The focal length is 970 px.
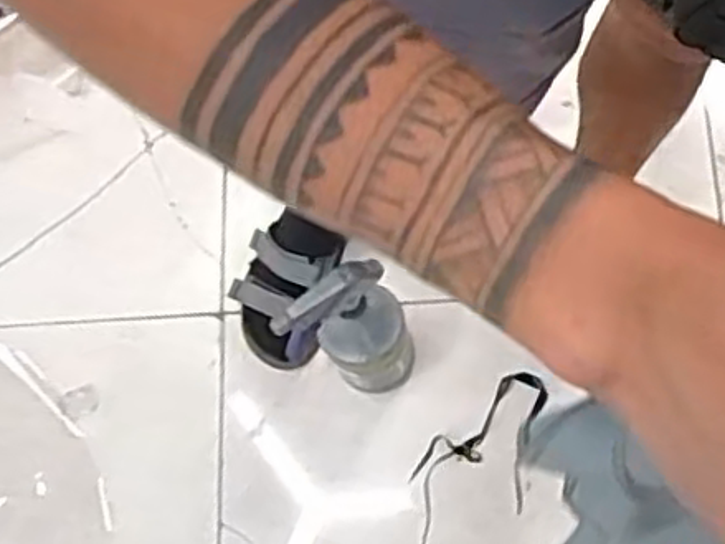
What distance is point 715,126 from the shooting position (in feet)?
3.884

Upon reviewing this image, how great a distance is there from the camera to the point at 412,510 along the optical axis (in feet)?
3.568

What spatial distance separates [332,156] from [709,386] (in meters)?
0.104

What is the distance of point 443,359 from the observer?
113.2cm

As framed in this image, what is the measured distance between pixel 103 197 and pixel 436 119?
43.80 inches

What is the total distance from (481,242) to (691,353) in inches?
2.19

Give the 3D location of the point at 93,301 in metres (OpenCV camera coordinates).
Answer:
(-0.330, 0.040, 1.233)

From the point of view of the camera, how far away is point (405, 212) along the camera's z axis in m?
0.237

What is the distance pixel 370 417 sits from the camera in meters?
1.128

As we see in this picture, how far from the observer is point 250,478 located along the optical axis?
1.122 meters

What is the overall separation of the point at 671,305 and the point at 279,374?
95.9 cm

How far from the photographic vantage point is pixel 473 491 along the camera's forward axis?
3.560 ft

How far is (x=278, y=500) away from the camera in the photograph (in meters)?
1.112

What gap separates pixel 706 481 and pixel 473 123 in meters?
0.101

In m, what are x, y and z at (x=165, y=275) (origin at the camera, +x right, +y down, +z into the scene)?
(-0.241, 0.007, 1.234)

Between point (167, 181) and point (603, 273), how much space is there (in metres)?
1.100

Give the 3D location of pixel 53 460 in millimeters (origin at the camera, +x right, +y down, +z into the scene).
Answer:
(-358, 224, 1155)

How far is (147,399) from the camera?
1.176 meters
